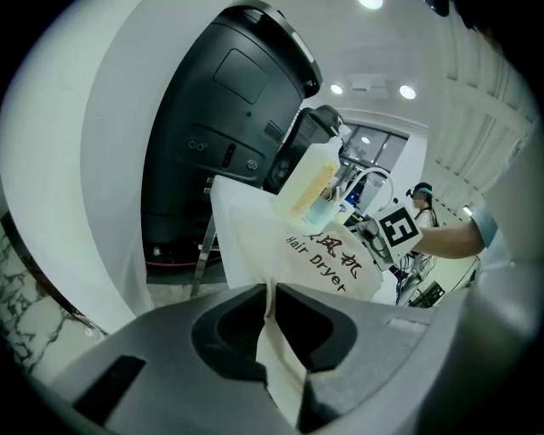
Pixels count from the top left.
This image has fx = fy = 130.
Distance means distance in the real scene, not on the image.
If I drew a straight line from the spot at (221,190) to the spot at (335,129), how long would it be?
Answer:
~0.95 m
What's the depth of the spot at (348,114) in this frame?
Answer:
~4.23 m
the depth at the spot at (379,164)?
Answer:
~3.85 m
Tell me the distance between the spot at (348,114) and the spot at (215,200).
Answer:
~7.07 m
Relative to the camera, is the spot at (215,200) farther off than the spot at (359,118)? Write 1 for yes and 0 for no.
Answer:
0
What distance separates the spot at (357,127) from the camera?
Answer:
~4.51 m
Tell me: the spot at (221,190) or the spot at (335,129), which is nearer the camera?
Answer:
The spot at (221,190)
